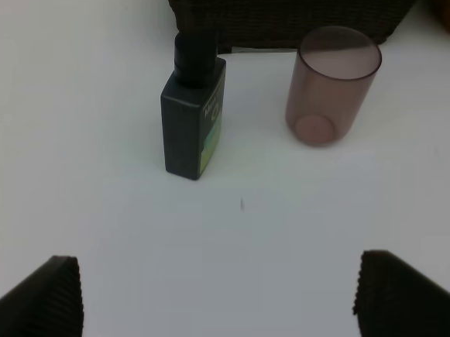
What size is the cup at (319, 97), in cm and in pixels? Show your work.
True size ≈ 10.9 cm
Endpoints: (299, 140), (353, 29)
Size in pixels = √((353 - 299)² + (140 - 29)²) = 123 px
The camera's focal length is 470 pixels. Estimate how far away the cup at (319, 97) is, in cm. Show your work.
Distance = focal length · true size / size in pixels = 470 · 10.9 / 123 = 41.7 cm
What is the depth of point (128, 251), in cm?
37.9
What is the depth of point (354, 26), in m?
0.504
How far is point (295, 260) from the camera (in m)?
0.378
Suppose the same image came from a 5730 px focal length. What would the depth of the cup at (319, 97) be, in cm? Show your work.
Distance = focal length · true size / size in pixels = 5730 · 10.9 / 123 = 507.8 cm
